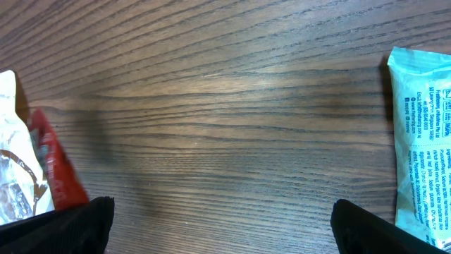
[request] image from the wrist: is it up or down to get on the teal packet
[reply] up
[request] Is the teal packet left or right of the robot hand?
[reply] right
[request] How far forward of the tool tip is the teal packet, along the tool axis?
[reply] 1.3 in
